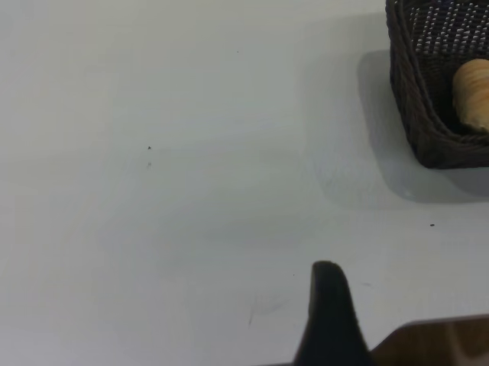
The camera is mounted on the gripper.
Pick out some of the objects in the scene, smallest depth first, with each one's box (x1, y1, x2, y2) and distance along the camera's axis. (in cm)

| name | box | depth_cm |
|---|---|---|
| bread roll | [452, 59, 489, 132] | 46.8 |
| dark brown woven basket | [386, 0, 489, 169] | 53.6 |

